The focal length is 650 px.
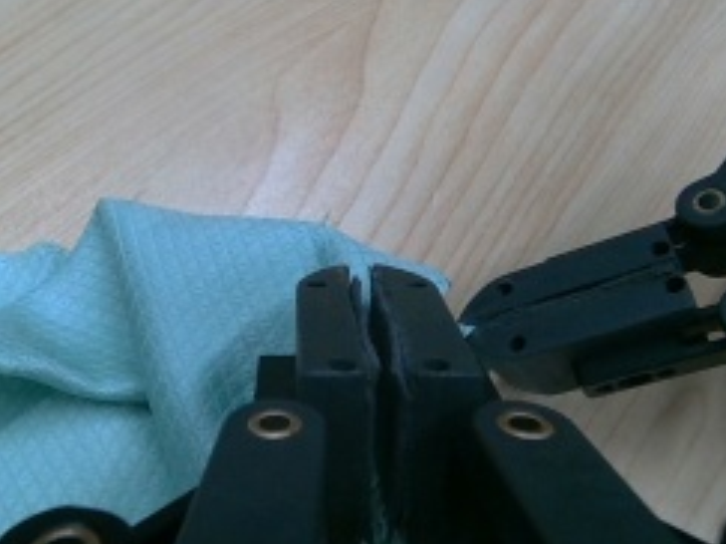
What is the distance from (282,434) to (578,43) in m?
0.190

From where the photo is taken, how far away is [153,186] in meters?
0.158

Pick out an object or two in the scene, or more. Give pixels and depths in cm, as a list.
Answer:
- cloth (115,387): 9.7 cm

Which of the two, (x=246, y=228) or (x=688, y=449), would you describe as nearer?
(x=246, y=228)

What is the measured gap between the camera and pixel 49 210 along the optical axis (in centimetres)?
14.9

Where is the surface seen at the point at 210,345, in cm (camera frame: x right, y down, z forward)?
(-2.3, 1.1, 9.6)

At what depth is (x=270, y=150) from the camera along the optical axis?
6.72 inches

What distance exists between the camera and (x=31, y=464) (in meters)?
0.095

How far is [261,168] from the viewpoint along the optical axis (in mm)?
167

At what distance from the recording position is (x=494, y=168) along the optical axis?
0.182 meters

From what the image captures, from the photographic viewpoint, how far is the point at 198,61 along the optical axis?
0.601 feet

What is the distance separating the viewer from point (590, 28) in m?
0.221

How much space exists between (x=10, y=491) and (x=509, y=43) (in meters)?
0.186

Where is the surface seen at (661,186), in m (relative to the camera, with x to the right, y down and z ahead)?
(0.082, -0.024, 0.189)

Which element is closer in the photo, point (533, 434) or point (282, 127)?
point (533, 434)

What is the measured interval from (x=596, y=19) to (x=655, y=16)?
0.074ft

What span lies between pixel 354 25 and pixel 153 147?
0.077 m

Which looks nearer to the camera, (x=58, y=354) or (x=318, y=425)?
(x=318, y=425)
